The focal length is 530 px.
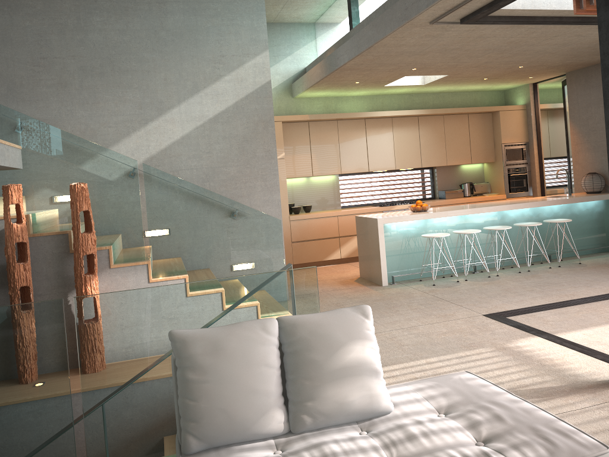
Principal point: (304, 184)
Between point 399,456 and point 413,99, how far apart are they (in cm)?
861

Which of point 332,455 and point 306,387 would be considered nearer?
point 332,455

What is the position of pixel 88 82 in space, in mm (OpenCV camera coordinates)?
(-2456, -1161, 5987)

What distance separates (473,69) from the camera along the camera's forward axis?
7972mm

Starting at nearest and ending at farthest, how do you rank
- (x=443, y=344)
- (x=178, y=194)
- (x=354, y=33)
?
(x=443, y=344) → (x=178, y=194) → (x=354, y=33)

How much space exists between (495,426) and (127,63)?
5405 millimetres

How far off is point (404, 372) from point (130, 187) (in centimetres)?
287

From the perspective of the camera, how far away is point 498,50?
6770 mm

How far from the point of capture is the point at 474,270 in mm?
7373

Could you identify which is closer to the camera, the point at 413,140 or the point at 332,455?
the point at 332,455

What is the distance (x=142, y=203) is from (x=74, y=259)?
5.61 ft

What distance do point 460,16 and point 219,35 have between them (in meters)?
2.86

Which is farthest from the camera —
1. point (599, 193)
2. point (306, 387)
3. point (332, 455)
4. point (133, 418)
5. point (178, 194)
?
point (599, 193)

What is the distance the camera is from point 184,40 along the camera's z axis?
6.28 m

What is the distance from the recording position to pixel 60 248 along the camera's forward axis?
4.59 m

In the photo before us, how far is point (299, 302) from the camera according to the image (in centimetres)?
307

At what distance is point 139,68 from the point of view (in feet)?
20.1

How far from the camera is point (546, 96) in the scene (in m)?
10.9

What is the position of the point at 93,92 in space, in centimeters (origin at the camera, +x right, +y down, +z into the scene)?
(-241, -105, 600)

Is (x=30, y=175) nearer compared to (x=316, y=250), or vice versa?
(x=30, y=175)

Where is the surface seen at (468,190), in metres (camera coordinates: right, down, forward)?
(3.15, 0.12, 10.07)

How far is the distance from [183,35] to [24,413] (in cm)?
466

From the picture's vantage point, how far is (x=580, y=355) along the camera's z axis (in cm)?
398
